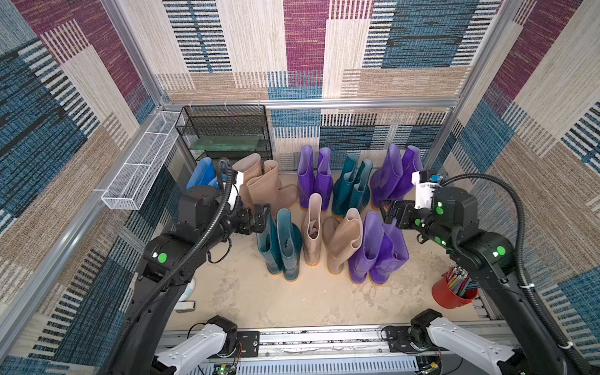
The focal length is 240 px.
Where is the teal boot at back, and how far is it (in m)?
(343, 184), 0.850 m
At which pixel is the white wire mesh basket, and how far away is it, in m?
(132, 182), 0.735 m
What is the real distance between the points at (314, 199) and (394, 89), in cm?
56.0
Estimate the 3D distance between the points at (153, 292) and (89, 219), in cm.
42.2
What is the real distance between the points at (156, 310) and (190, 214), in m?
0.15
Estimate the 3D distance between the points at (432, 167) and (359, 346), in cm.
91.3
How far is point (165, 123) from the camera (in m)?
0.94
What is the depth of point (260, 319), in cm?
79.9
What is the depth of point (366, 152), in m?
1.20
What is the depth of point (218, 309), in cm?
82.0
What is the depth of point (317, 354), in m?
0.74
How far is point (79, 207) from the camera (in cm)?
60.5
